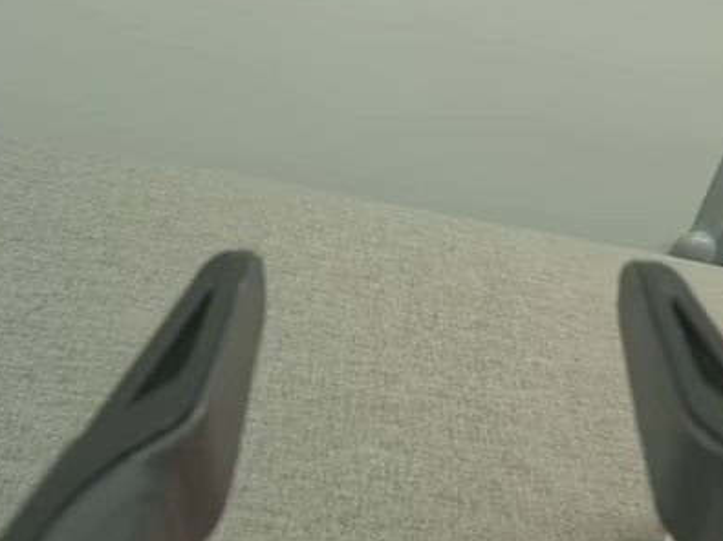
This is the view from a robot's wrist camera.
Q1. what is distance of the point at column 513, row 52 to the camera
Use mm.
A1. Approx. 635 millimetres.

Q2. How far does the point at column 257, row 106 lie from the point of view of this shot in mm?
A2. Approx. 660 millimetres.

Q3. Which one is closer to the lens, the point at column 462, row 426 or the point at column 88, row 112, in this image?
A3. The point at column 462, row 426.

Q4. What is the distance between the point at column 196, row 19 and the point at column 462, row 426, measured point to point in mm?
A4. Approx. 421 millimetres.

Q5. Is it the point at column 74, row 346 or the point at column 416, row 176 that's farther from the camera?
A5. The point at column 416, row 176.

Q6. Depth of the point at column 196, row 19 from the viewer in mm?
A6. Approx. 623 millimetres.

Q7. The point at column 416, row 176 to the point at column 74, row 346, how far in mm?
A7. Approx. 429 millimetres.

